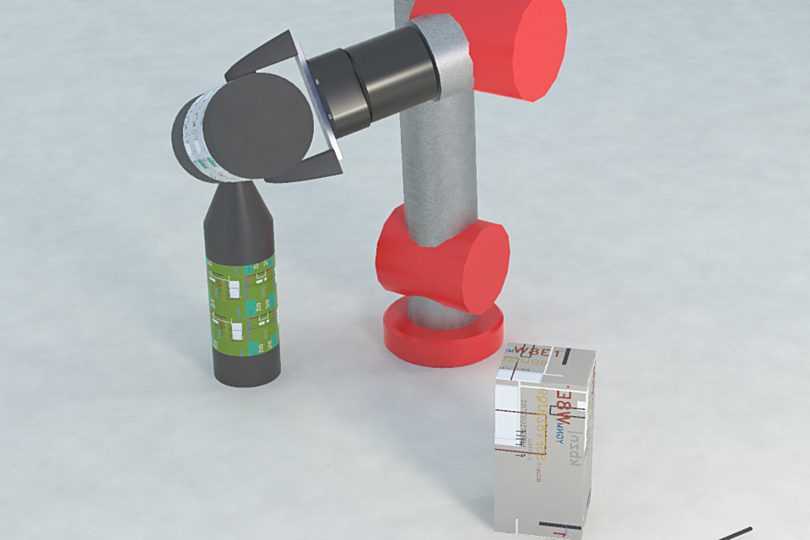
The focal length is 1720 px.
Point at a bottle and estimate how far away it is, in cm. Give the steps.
Location: (242, 286)
Endpoints: (207, 286), (276, 282)
Apparent size = sqrt((276 - 207)**2 + (286 - 282)**2) = 69 px
Real size ~ 7.5 cm
Distance from the camera = focal length * real size / apparent size = 1720 * 7.5 / 69 = 187.0 cm
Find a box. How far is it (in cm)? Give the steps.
Location: (543, 440)
Endpoints: (495, 439), (592, 443)
Apparent size = sqrt((592 - 495)**2 + (443 - 439)**2) = 97 px
Real size ~ 9.3 cm
Distance from the camera = focal length * real size / apparent size = 1720 * 9.3 / 97 = 164.9 cm
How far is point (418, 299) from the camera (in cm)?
194.9
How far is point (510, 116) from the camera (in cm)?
266.7
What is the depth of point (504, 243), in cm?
195.2
